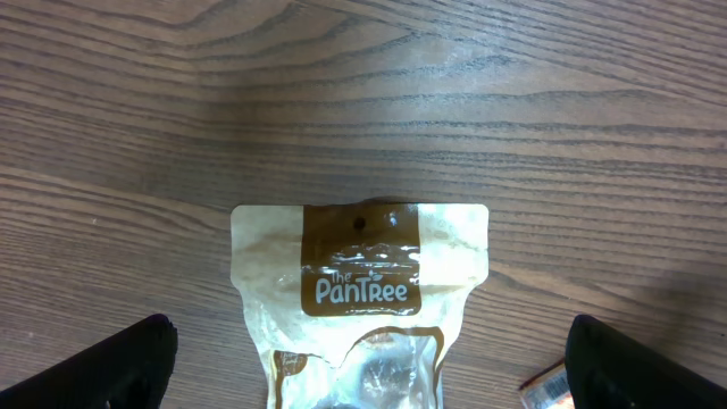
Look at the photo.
Input: Along the viewing direction, how far away is the surface at (49, 288)?
Output: ~0.242 m
Input: Given the surface at (157, 36) and the surface at (701, 286), return the one farther from the camera.
Output: The surface at (701, 286)
Input: How far is the surface at (542, 183) away from the surface at (114, 98)?
Output: ~0.253 m
Input: Depth reading at the surface at (114, 98)?
Output: ~0.206 m
Input: Tell me how far into the scene the surface at (542, 183) sits, measured from the camera.
Output: ~0.222 m
